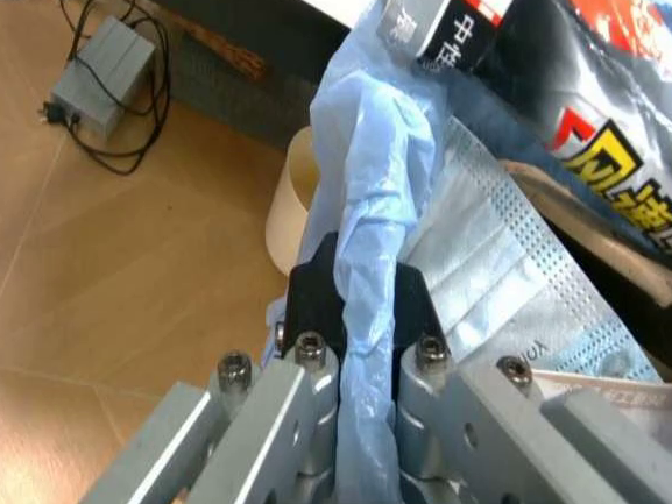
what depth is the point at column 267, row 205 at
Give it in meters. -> 1.027m
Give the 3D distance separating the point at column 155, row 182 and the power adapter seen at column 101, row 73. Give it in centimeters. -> 22.8cm
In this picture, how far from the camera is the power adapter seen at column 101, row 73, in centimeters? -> 87.6cm
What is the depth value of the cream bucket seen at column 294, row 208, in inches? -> 31.9in
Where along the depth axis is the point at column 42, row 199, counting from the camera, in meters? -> 0.768m
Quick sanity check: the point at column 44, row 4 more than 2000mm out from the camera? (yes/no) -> no
